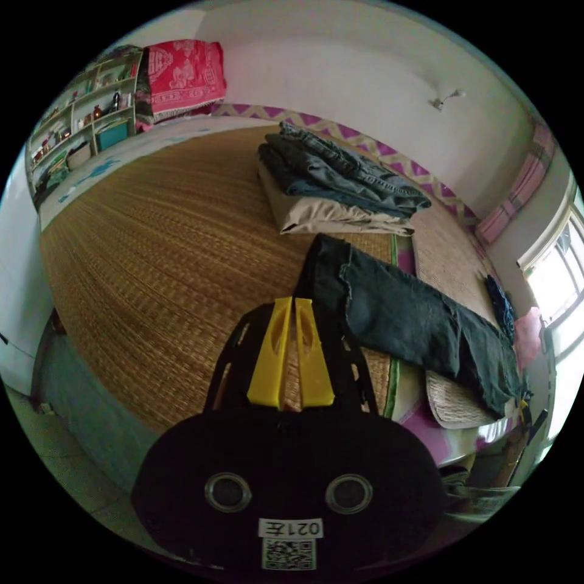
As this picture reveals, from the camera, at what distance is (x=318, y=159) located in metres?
0.252

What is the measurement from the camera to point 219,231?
0.884 ft

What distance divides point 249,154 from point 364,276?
23.99 inches

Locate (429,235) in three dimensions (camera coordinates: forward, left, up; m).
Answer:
(0.559, -0.560, 0.260)

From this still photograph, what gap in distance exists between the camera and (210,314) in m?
0.199

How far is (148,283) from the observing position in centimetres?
19.3

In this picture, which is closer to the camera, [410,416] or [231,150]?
[410,416]

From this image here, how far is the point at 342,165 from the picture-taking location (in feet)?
0.872

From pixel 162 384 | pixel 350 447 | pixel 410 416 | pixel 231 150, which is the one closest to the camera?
pixel 350 447

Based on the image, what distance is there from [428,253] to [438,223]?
574 millimetres

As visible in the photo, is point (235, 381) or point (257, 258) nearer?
point (235, 381)

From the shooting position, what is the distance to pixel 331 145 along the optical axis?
0.236 m

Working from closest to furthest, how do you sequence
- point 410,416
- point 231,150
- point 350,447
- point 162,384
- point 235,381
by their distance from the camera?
point 350,447 < point 235,381 < point 162,384 < point 410,416 < point 231,150

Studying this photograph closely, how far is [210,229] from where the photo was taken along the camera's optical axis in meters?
0.268

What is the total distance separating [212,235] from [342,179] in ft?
0.872

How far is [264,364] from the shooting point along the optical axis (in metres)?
0.075

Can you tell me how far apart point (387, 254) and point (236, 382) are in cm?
40.0

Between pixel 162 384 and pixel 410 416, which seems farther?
pixel 410 416

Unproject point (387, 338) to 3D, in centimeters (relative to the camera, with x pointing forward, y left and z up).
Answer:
(23.3, -13.9, -6.1)

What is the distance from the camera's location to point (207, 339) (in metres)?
0.183

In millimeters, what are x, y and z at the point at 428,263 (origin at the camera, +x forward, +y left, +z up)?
(426, -409, 104)

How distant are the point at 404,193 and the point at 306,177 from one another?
26.5 cm

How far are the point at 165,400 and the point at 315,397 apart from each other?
181 millimetres
